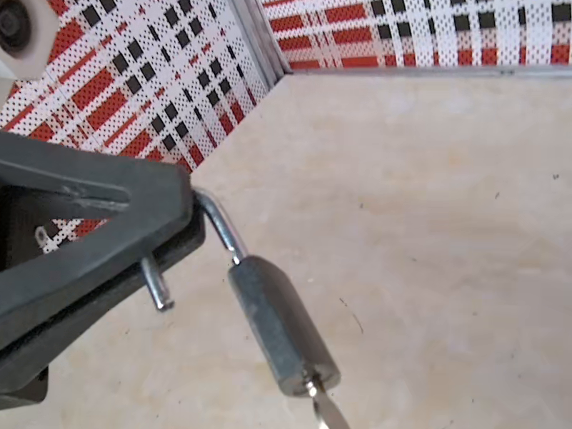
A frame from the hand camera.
Question: Give the depth of the padlock at (283,330) relative to the camera. I need it in mm. Tell me briefly.
Answer: Close to 102 millimeters.

Question: Give the depth of point (152,173) relative to the camera. I need it in mm. Tell me briefly.
Answer: Close to 121 millimeters.

Question: Give the depth of point (486,372) relative to the camera. I need it in mm. Tell me briefly.
Answer: Close to 357 millimeters.

Question: Give the depth of point (318,119) relative to the camera. I need it in mm. Tell me briefly.
Answer: Close to 696 millimeters.

Question: Give the depth of point (274,29) relative to the camera. I need it in mm. Tell me briefly.
Answer: Close to 850 millimeters.

